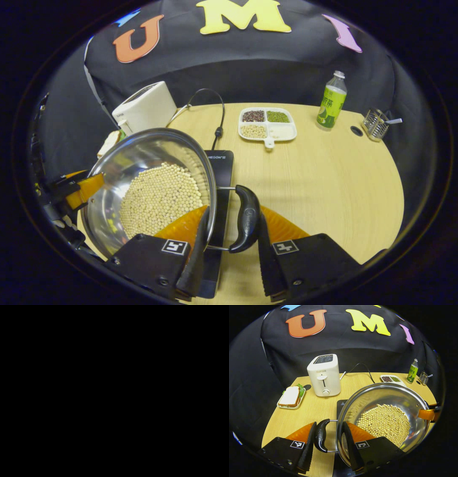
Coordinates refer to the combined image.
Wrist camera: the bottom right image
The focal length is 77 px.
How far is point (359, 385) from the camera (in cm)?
37.3
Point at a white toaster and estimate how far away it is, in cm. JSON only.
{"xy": [324, 375], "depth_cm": 25.0}
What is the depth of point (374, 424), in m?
0.165
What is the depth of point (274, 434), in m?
0.179
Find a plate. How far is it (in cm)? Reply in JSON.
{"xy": [300, 402], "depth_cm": 29.2}
